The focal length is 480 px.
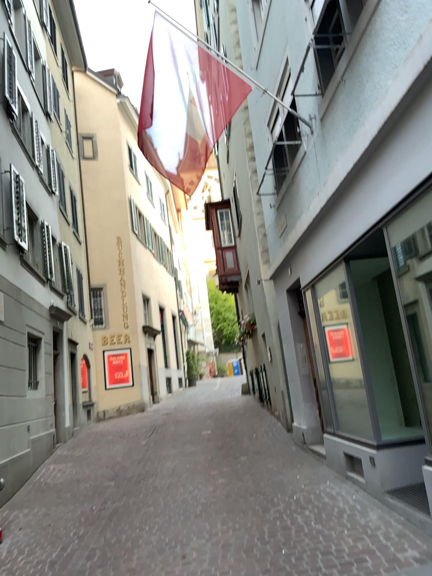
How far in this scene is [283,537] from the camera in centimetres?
398

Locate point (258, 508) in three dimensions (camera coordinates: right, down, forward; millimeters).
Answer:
(410, 2173, 4723)

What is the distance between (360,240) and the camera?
4.23 metres

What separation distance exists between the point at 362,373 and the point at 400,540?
4.92 feet

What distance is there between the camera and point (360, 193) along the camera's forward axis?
4211 mm

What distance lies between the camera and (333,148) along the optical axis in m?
4.65

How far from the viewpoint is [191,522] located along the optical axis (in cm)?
465

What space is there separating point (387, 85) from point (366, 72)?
584mm

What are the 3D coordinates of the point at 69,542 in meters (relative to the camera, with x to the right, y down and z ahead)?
(-1.41, 2.45, 4.62)

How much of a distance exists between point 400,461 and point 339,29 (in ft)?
12.8

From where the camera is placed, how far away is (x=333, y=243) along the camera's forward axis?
195 inches

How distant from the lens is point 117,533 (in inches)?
184

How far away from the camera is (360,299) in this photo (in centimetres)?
471

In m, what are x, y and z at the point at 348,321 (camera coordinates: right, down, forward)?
(1.35, 0.36, 4.93)

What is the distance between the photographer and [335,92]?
4707mm
